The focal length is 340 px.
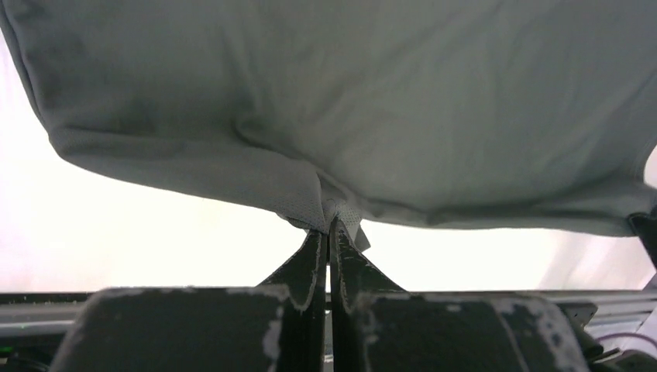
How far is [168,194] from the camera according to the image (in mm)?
234

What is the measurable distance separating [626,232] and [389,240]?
0.946ft

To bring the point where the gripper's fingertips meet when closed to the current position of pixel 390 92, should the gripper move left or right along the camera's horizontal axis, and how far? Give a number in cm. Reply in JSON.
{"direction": "right", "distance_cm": 4.4}

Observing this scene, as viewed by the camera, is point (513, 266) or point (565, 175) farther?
point (513, 266)

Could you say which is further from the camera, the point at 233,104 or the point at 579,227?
the point at 579,227

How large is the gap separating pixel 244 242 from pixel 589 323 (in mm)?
563

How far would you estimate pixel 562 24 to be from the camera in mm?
276

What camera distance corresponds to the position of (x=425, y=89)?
0.261 metres

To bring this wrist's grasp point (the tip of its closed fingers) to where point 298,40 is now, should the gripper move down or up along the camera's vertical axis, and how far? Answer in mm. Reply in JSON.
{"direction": "up", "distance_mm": 113}

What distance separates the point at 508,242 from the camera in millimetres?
385

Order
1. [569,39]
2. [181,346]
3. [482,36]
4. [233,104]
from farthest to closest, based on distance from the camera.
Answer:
[569,39] > [482,36] > [233,104] > [181,346]

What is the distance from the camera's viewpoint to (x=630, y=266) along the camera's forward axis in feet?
1.668

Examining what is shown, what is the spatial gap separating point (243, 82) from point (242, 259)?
0.142m

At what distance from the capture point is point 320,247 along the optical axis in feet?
0.357

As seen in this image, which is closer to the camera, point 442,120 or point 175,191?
point 175,191

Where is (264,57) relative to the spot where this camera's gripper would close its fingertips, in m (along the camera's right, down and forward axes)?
(-0.042, -0.101, 0.065)

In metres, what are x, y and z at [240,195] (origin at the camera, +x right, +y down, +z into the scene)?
(-0.062, 0.005, 0.224)

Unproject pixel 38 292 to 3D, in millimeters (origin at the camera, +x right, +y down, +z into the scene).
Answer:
(-209, 74, 235)

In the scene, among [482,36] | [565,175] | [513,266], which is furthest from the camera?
[513,266]

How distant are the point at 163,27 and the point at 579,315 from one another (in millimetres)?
628

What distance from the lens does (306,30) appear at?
0.215 metres

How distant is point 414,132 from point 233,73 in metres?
0.147

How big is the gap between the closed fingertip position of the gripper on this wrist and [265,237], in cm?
13.8

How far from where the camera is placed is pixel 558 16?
27.2 centimetres

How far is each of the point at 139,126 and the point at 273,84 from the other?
0.089 meters

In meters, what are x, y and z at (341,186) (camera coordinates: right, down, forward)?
(0.006, -0.001, 0.273)

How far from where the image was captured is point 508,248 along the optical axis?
38.9 cm
